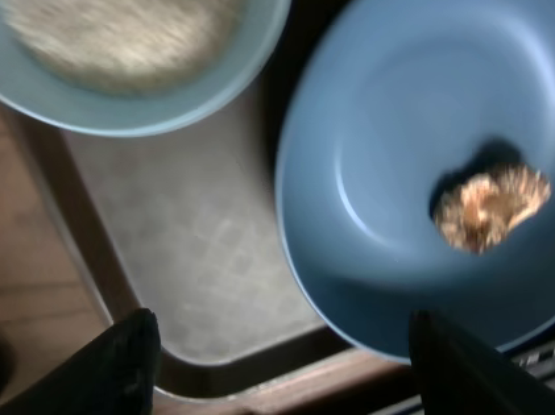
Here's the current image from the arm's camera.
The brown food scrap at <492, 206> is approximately 4 centimeters in width.
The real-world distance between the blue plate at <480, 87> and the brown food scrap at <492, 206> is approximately 6 centimeters.
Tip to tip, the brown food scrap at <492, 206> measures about 6 centimeters.
